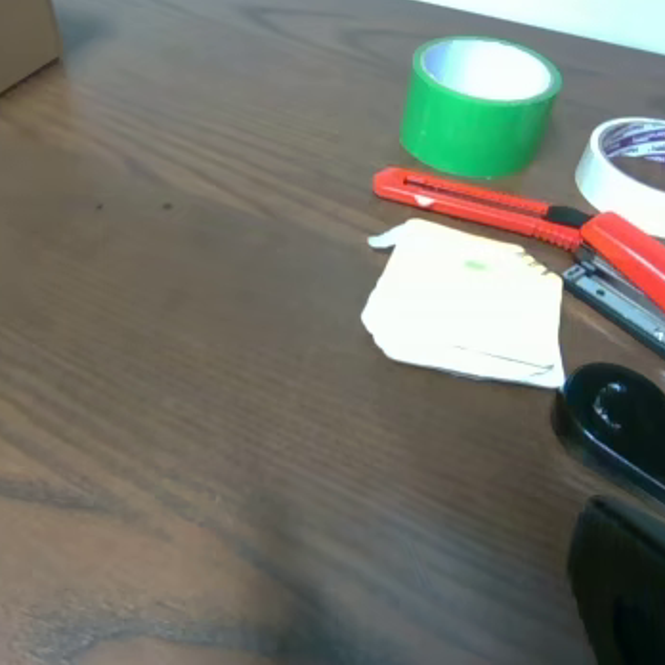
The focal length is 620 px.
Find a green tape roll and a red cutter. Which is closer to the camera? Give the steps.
Green tape roll: pixel (495, 79), depth ≈ 39.8 cm
Red cutter: pixel (631, 279), depth ≈ 28.0 cm
Comparison: 28.0 < 39.8
Closer to the camera: red cutter
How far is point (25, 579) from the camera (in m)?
0.211
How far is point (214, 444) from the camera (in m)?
0.249
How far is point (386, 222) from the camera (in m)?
0.347
